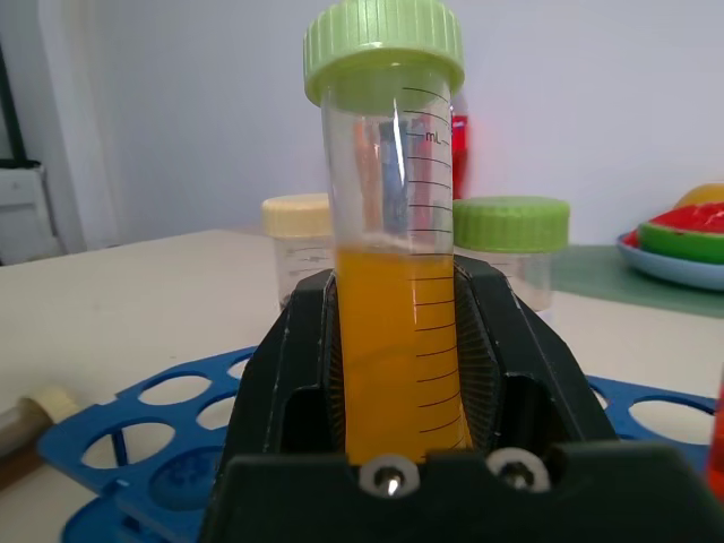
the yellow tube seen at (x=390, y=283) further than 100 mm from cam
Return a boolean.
False

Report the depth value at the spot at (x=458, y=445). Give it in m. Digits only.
0.091

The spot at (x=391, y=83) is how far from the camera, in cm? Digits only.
7.7

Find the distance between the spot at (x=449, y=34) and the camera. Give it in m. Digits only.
0.077

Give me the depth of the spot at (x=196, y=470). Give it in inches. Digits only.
5.0

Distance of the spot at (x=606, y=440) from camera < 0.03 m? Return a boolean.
False

